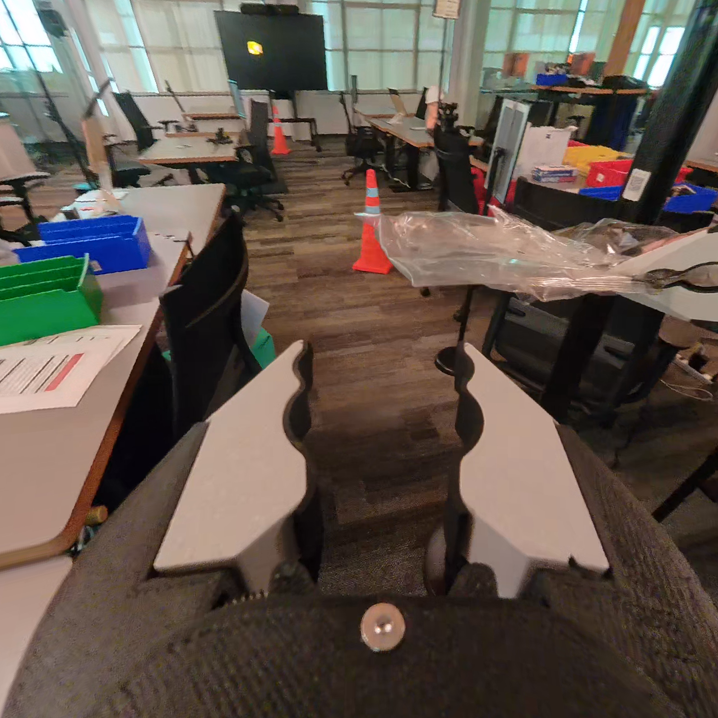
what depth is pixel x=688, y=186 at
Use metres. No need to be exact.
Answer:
around 1.7m
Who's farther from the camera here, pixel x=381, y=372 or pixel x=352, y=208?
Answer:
pixel x=352, y=208
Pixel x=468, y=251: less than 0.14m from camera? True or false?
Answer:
false
